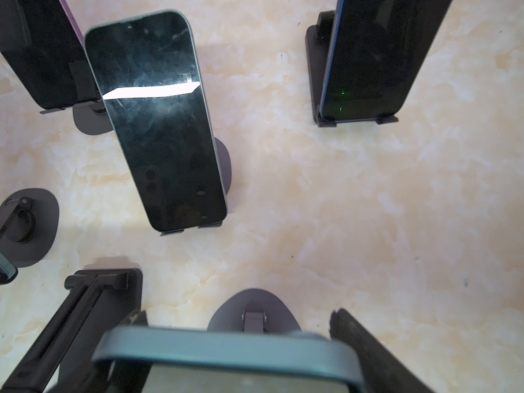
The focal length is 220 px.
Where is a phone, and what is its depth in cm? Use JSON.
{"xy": [141, 49], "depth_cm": 14.3}
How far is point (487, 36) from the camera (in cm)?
23.1
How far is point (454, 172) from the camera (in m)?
0.20
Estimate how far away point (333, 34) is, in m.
0.16
